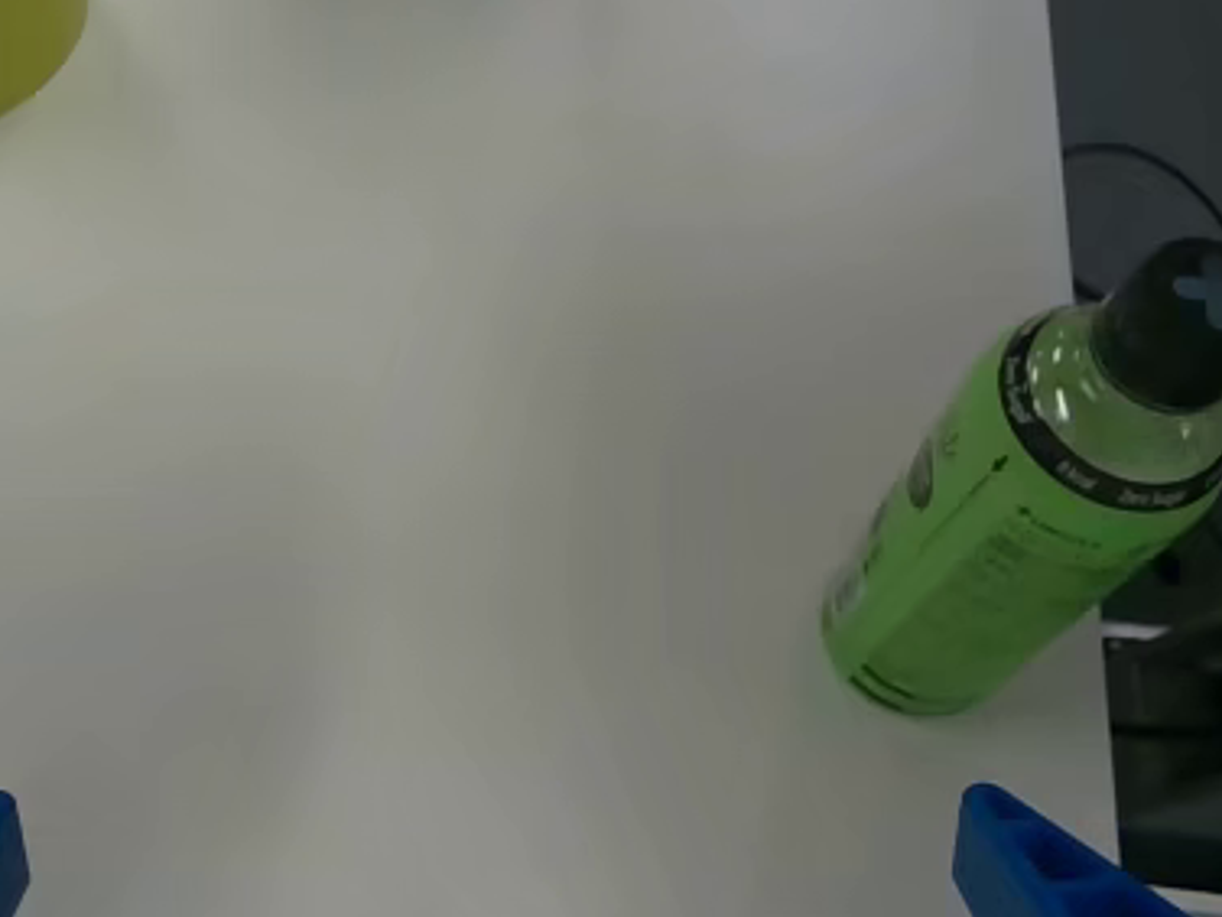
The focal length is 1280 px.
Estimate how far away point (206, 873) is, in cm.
40.3
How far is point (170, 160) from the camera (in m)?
0.54
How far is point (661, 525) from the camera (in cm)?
46.2
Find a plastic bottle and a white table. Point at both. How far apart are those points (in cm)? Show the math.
Plastic bottle: pixel (1022, 505), depth: about 29.9 cm
White table: pixel (537, 63), depth: about 56.6 cm
Difference in the image plane: about 21.5 cm
Depth difference = 56.6 - 29.9 = 26.7 cm
Straight-line distance = sqrt(difference in the image plane^2 + depth difference^2) = sqrt(21.5^2 + 26.7^2) = 34.3 cm
